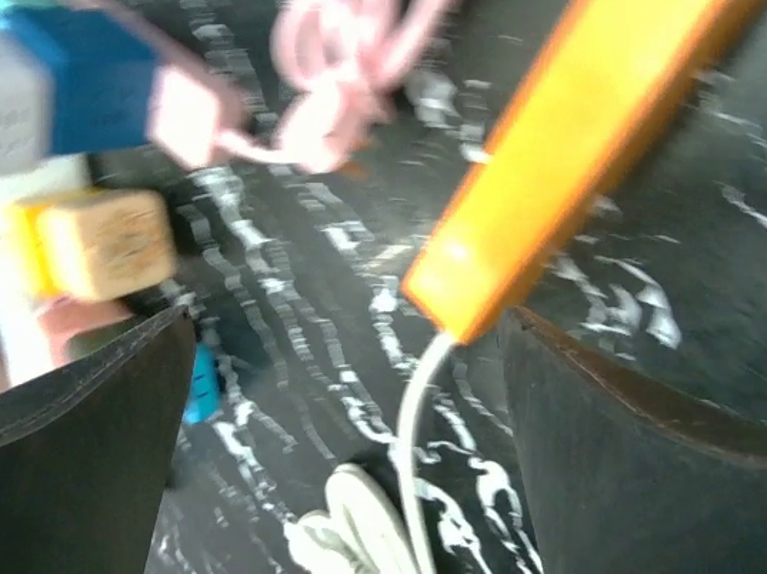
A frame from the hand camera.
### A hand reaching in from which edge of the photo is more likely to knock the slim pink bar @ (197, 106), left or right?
left

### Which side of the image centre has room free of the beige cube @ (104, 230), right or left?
right

